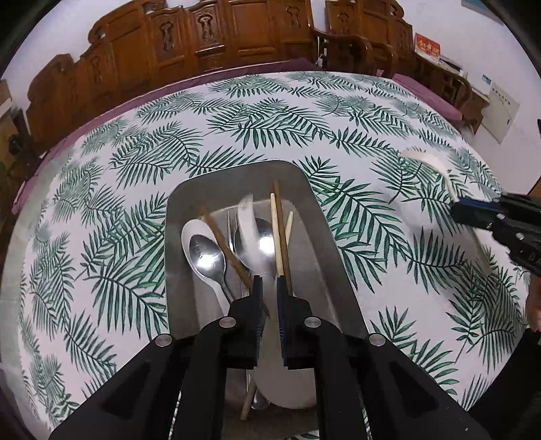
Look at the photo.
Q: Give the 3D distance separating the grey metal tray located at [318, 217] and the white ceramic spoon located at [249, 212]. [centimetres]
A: Approx. 6.1 cm.
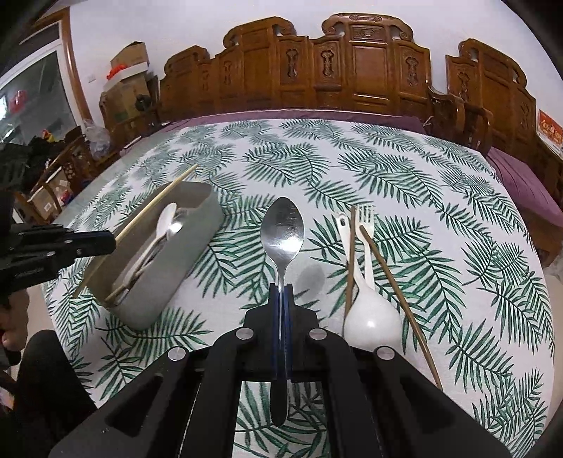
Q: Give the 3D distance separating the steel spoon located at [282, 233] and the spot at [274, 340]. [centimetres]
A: Approx. 7.7 cm.
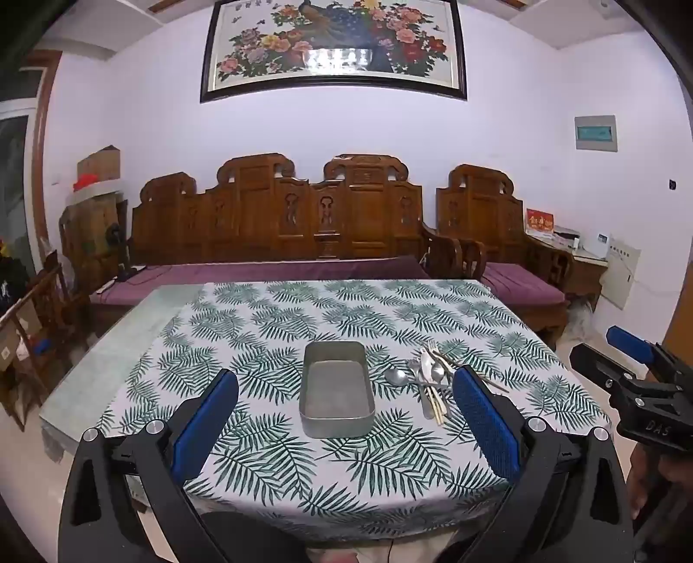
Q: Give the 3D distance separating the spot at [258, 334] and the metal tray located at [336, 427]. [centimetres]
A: Approx. 37.9 cm.
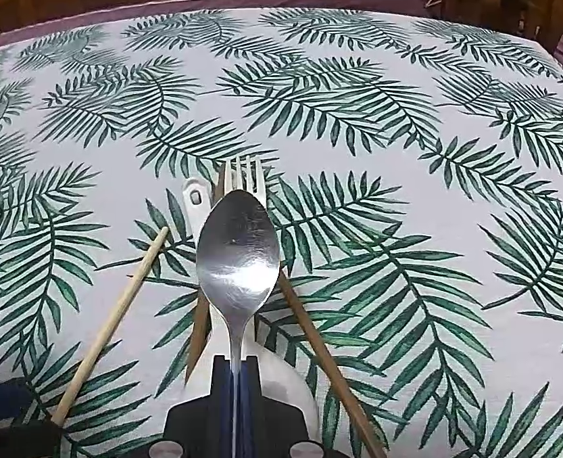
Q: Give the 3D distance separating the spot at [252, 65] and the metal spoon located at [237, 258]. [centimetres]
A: Approx. 31.9 cm.
